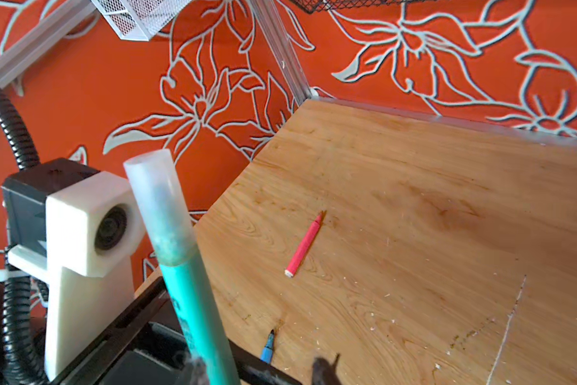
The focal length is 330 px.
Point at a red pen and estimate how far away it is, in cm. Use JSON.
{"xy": [304, 243], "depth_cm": 54.4}
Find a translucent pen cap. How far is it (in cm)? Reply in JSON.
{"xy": [154, 196], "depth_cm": 10.8}
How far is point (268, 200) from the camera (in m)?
0.665
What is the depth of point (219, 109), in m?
0.744
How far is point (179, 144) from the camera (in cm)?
71.2
